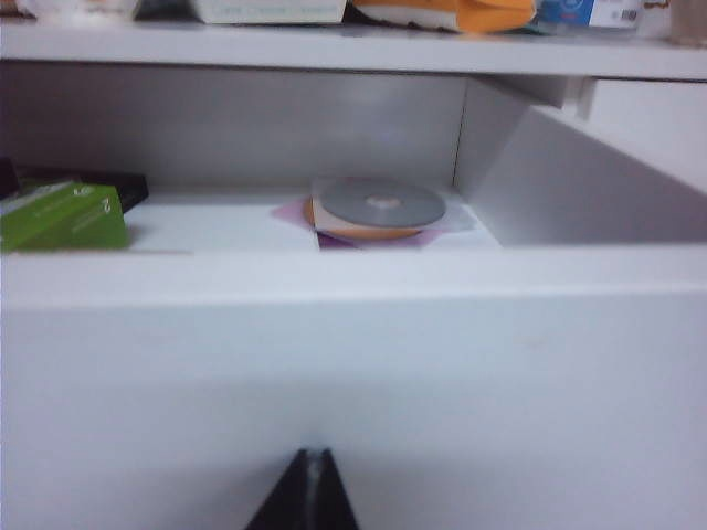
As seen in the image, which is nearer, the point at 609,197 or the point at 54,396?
the point at 54,396

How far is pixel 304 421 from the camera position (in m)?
0.100

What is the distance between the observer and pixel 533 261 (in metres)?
0.102

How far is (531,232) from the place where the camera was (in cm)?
37.1

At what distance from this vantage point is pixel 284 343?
9.1cm

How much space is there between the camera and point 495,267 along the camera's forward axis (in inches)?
3.91

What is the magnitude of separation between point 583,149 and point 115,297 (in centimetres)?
28.8

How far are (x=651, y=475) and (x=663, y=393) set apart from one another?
0.088 feet

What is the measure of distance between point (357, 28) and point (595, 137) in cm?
22.3

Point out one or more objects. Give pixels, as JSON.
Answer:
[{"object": "green box", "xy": [60, 214]}]

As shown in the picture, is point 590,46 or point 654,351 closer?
point 654,351

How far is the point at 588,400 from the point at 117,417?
0.095 meters

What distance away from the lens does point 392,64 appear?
32.3 centimetres

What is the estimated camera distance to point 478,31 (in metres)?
0.416

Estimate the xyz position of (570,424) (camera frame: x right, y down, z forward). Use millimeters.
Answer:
(46, 35, 111)

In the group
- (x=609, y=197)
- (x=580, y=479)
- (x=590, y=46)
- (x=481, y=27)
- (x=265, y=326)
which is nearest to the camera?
(x=265, y=326)

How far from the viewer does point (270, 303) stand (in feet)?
0.289

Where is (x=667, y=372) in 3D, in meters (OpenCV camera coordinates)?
(0.063, 0.022, 0.105)
